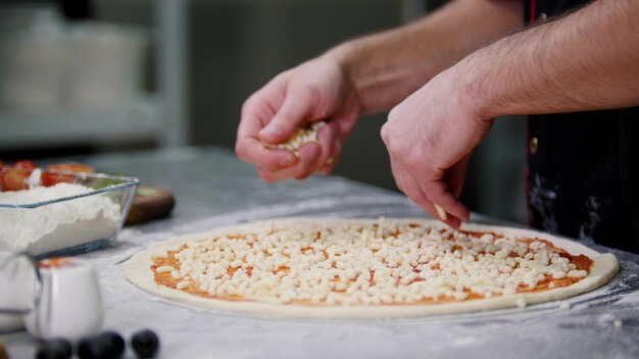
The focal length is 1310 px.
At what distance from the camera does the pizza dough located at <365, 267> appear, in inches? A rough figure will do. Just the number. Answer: 43
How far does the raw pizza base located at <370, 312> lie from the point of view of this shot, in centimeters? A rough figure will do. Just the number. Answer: 99
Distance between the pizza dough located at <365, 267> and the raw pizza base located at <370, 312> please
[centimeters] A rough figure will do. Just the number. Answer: 11
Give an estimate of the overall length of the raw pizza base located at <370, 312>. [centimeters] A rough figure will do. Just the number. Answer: 39
